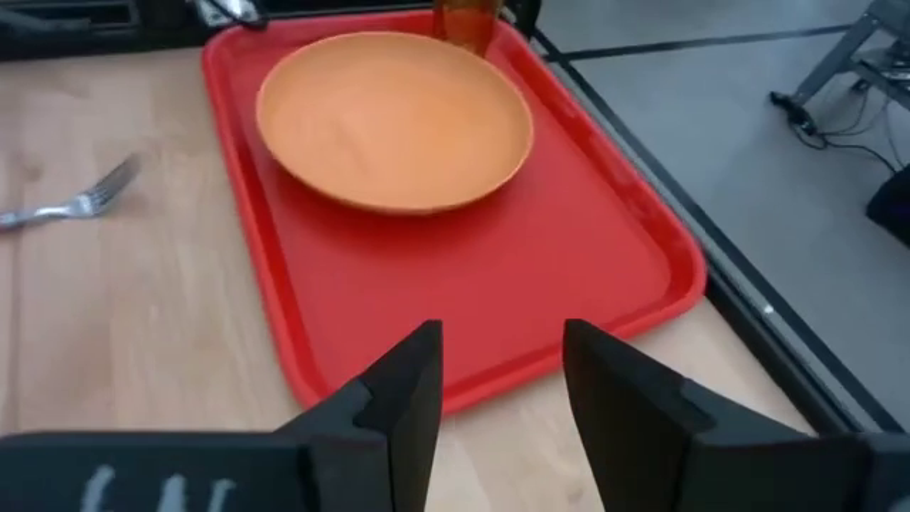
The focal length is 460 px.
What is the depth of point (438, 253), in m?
0.367
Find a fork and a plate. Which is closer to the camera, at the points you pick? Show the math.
Fork: at (87, 206), depth ≈ 33.9 cm
Plate: at (393, 115), depth ≈ 44.3 cm
Comparison: 33.9 < 44.3
Closer: fork
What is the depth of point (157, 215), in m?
0.347
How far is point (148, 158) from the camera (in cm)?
37.5
